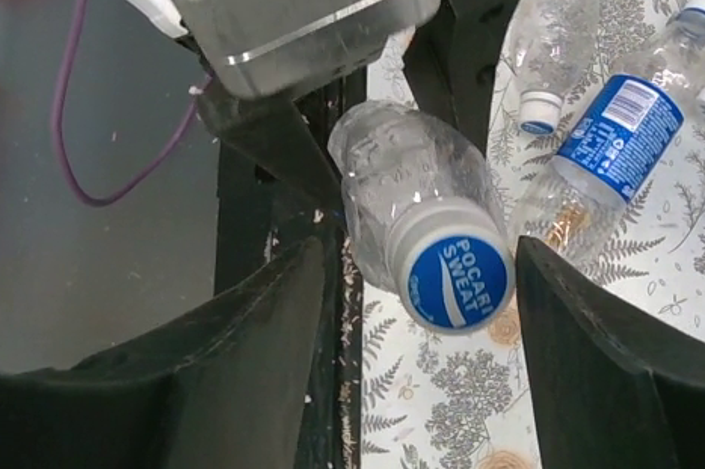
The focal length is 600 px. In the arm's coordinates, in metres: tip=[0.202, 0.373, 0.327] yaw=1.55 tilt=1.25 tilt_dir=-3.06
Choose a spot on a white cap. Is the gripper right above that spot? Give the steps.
White cap: at (539, 107)
Where the gripper would land: (419, 250)
Offset right in the picture ≈ 0.010 m
Offset up in the picture ≈ 0.164 m
Picture right, in the arm's axes = (cos(yaw), sin(yaw)) = (cos(1.55), sin(1.55)) = (0.021, 1.000)
Picture up, in the arm's axes = (-sin(yaw), cos(yaw)) = (-1.000, 0.021)
Move = offset right · picture right + offset up · picture up = 0.010 · (0.021, 1.000) + 0.164 · (-1.000, 0.021) = (-0.164, 0.013) m
Goal = tip + move = (0.202, 0.373) + (-0.164, 0.013) = (0.038, 0.386) m
Length of the move = √((-0.164)² + 0.013²) = 0.165 m
Lined up (within 0.02 m)? 0.165 ≥ 0.02, so no
